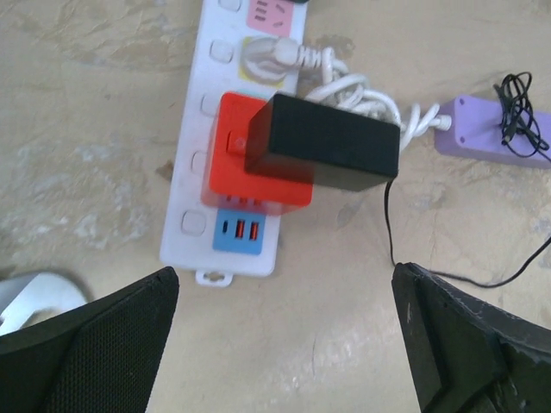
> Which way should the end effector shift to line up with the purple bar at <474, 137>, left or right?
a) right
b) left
a)
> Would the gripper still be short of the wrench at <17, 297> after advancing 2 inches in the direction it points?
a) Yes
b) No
b)
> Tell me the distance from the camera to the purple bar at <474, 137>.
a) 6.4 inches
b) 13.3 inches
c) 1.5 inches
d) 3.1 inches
b)
